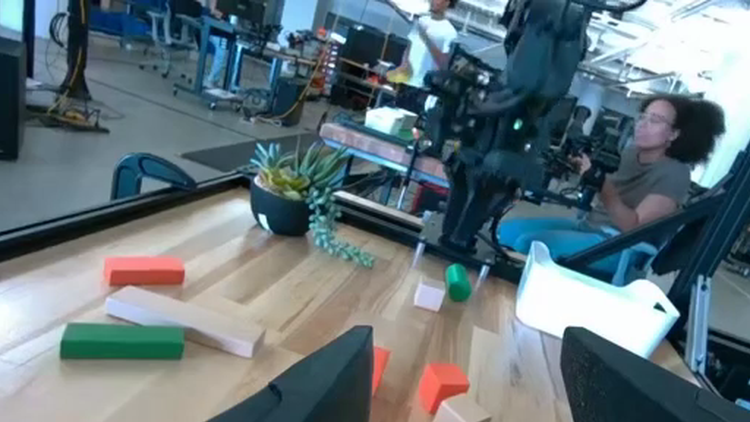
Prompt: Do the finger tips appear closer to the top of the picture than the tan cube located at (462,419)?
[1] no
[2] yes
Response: [2] yes

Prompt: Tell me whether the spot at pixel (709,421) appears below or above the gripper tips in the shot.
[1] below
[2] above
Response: [1] below

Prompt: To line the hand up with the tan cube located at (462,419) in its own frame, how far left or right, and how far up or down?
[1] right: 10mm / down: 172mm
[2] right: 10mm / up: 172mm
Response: [1] right: 10mm / down: 172mm

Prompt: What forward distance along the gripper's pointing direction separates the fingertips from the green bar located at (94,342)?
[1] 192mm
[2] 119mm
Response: [1] 192mm

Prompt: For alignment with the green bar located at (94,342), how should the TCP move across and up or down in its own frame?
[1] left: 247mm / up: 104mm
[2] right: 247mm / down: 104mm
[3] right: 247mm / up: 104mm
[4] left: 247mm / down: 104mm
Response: [4] left: 247mm / down: 104mm

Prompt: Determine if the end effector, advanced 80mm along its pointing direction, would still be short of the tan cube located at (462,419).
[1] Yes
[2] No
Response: [1] Yes

